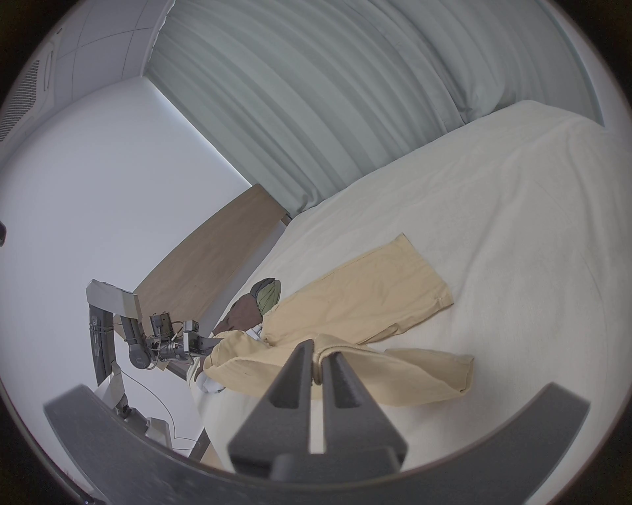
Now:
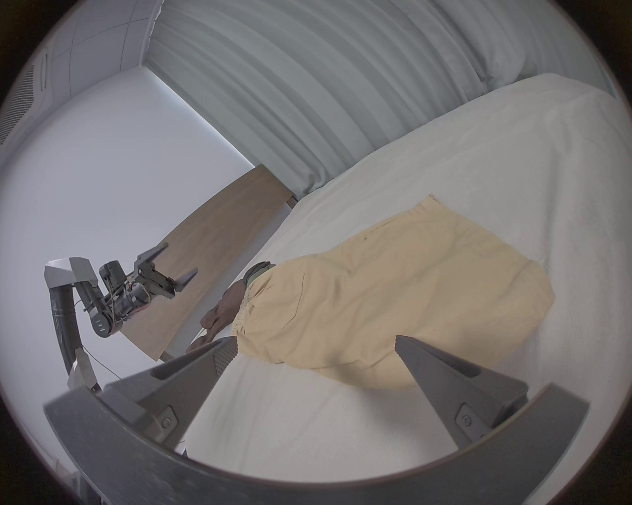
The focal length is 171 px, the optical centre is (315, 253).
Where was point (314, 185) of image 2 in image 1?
[307, 205]
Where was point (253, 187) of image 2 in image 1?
[251, 206]
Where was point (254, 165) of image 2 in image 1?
[251, 184]
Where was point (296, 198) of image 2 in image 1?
[290, 216]
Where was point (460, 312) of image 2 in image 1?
[405, 313]
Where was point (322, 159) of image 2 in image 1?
[314, 182]
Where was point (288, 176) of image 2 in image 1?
[283, 196]
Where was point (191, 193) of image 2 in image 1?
[193, 210]
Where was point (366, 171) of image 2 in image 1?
[355, 199]
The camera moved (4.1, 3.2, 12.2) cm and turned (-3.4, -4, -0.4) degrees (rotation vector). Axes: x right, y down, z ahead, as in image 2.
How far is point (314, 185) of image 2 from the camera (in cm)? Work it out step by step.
Match in image 1: (307, 205)
Lens distortion: small
With the camera's turn undone = (307, 205) rotated by (3.4, 4, 0.4) degrees = (319, 194)
Parallax in y = 194 - 185 = 9 px, too small to triangulate
Depth by eye ≈ 128.6 cm
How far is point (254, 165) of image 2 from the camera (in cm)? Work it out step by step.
Match in image 1: (251, 184)
Lens distortion: too large to triangulate
Depth by eye ≈ 133.1 cm
